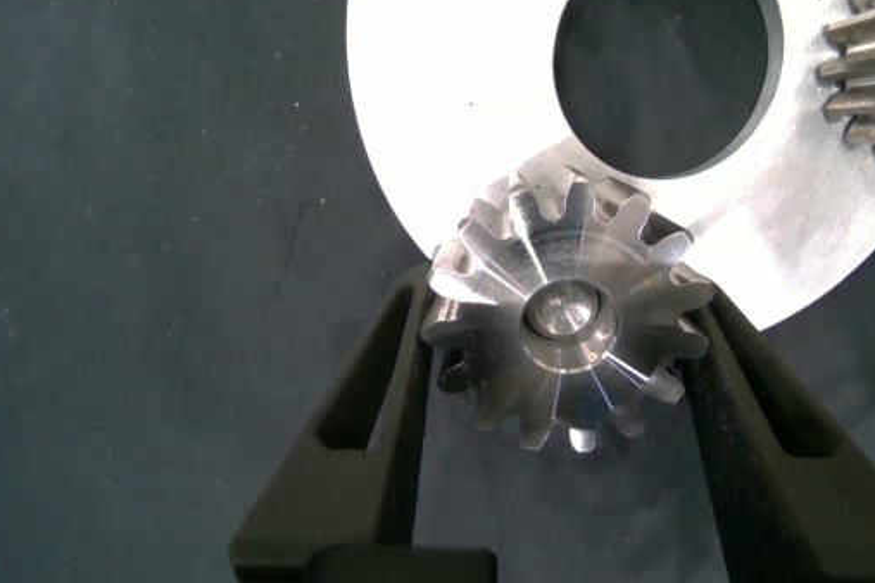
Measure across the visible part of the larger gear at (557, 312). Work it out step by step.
Actual size ≈ 4.5 cm
Endpoints: (438, 300), (693, 326)
Size in the image = √((693 − 438)² + (326 − 300)²) = 256 px
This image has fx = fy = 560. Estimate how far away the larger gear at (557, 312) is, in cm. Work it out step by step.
Depth = focal length × actual size ÷ size in the image = 560 × 4.5 ÷ 256 = 9.8 cm
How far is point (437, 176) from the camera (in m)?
0.13
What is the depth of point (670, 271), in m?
0.10
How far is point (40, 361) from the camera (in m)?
0.14
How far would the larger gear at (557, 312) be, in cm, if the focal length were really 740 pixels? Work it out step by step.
Depth = focal length × actual size ÷ size in the image = 740 × 4.5 ÷ 256 = 13.0 cm
